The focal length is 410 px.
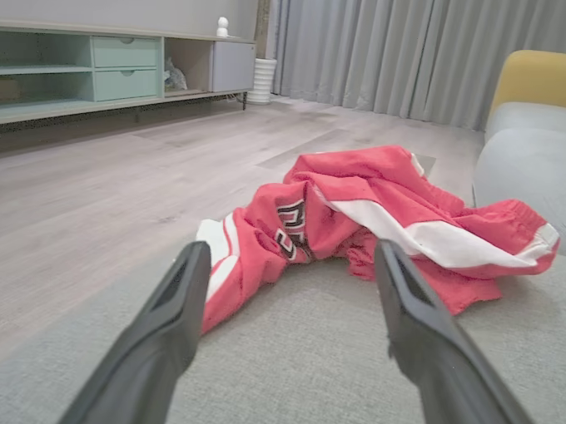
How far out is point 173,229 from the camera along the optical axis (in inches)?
48.22

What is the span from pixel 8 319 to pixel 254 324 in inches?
29.52

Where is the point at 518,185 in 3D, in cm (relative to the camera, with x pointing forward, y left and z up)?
(92.9, -54.6, 6.1)

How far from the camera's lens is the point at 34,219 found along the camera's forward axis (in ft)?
3.885

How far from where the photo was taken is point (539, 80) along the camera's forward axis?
247.5 cm

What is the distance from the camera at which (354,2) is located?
3.559 m

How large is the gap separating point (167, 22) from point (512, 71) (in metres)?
2.228

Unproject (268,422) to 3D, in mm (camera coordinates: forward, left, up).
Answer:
(215, 8, -113)

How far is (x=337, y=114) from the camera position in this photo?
339.7 centimetres

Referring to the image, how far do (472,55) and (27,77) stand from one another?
10.375 feet

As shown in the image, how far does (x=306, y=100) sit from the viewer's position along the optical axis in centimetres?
399.3

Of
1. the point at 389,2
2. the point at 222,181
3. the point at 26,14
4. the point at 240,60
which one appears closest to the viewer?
the point at 222,181

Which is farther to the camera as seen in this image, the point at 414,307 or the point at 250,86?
the point at 250,86

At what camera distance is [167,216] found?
1297 mm

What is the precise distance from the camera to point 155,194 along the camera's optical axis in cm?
145.1

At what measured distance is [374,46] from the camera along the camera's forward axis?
3604mm

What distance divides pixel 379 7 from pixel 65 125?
2708 millimetres

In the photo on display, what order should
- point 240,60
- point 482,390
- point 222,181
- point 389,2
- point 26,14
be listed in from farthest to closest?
1. point 389,2
2. point 240,60
3. point 26,14
4. point 222,181
5. point 482,390

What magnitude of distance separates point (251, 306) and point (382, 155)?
6.70 inches

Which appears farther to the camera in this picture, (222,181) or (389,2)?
(389,2)

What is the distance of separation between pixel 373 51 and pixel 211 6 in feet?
4.829

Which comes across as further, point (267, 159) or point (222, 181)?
point (267, 159)

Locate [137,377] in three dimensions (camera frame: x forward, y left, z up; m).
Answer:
(0.067, 0.024, -0.028)
